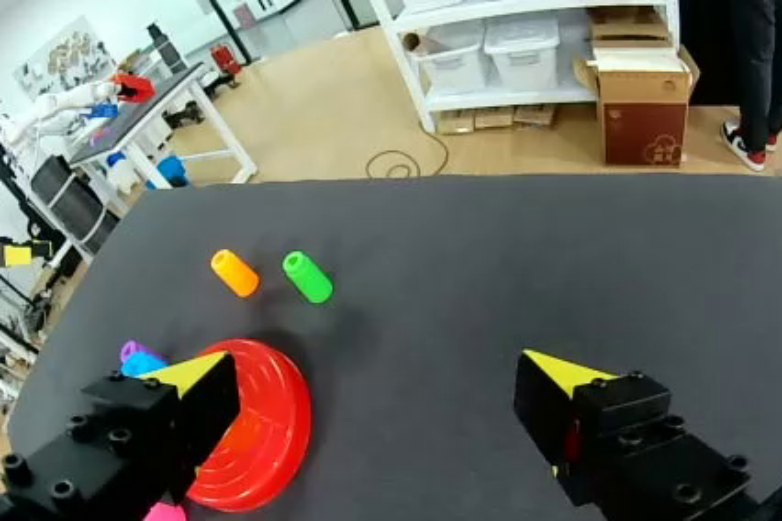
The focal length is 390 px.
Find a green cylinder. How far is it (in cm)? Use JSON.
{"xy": [298, 266], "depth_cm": 35.8}
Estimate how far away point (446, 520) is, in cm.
20.6
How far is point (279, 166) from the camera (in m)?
2.19
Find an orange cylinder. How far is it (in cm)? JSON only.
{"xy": [230, 266], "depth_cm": 40.6}
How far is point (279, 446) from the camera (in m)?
0.26
